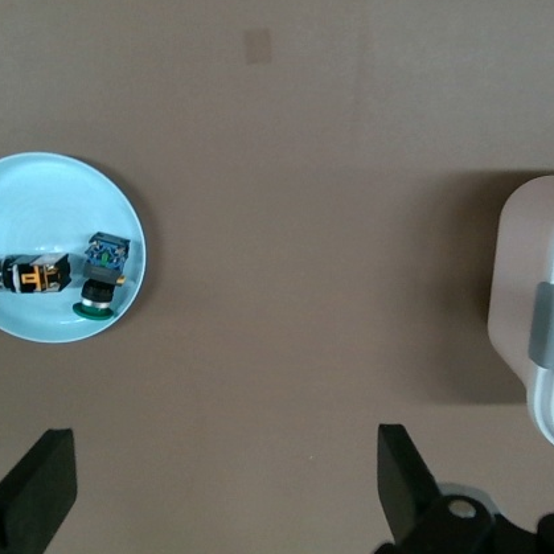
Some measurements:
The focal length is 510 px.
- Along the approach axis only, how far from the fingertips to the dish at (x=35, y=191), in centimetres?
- 32.6 cm.
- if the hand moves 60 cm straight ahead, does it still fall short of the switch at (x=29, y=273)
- No.
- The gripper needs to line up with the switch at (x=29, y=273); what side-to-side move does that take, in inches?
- Left 7.9 in.
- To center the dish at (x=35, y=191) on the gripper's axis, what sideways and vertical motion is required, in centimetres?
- Left 20.4 cm, up 8.3 cm.
